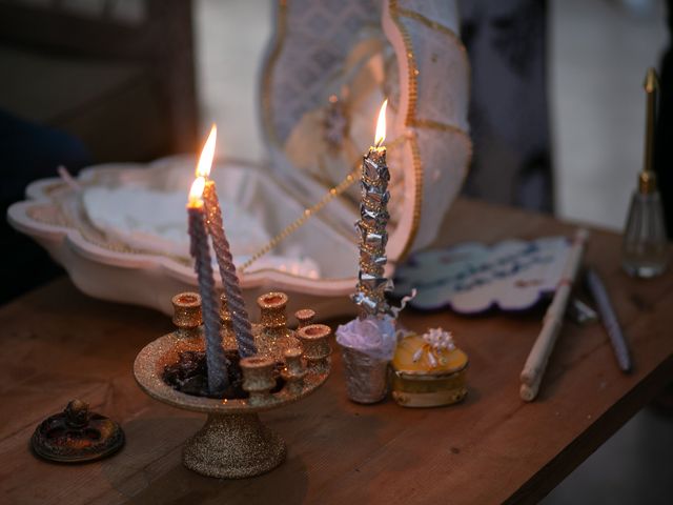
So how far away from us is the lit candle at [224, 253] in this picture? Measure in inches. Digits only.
43.9
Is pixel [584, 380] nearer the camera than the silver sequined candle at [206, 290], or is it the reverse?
silver sequined candle at [206, 290]
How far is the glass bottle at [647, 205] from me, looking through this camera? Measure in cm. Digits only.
152.7
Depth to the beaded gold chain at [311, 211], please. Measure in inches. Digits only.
55.7
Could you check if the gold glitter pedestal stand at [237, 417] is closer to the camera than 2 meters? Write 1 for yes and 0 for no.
1
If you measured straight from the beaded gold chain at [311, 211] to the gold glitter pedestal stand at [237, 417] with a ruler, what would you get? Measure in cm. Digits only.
30.7
